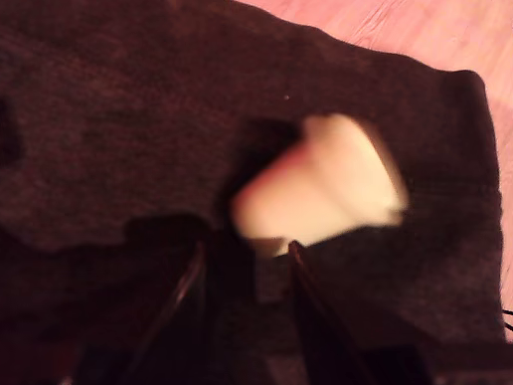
A gripper closing on the cream capsule @ x=323, y=184 needs an opening of about 1.5 in.
